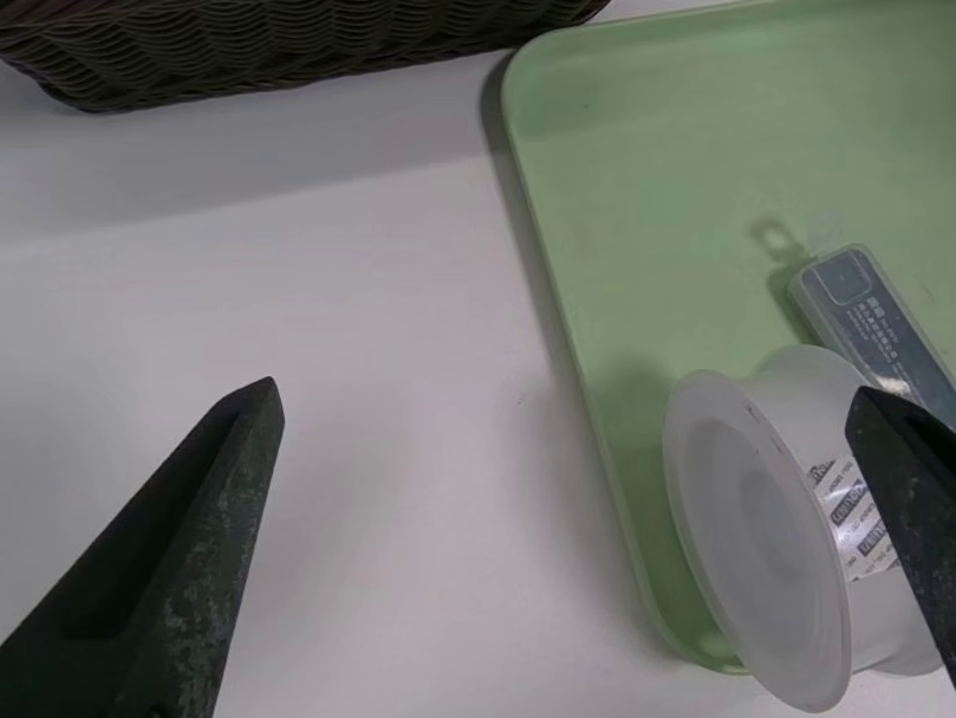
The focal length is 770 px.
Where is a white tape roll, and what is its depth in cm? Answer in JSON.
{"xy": [817, 593], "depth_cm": 19.6}
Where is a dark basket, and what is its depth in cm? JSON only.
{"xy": [118, 55], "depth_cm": 26.0}
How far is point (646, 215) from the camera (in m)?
0.315
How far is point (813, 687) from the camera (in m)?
0.211
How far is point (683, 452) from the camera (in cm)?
25.6
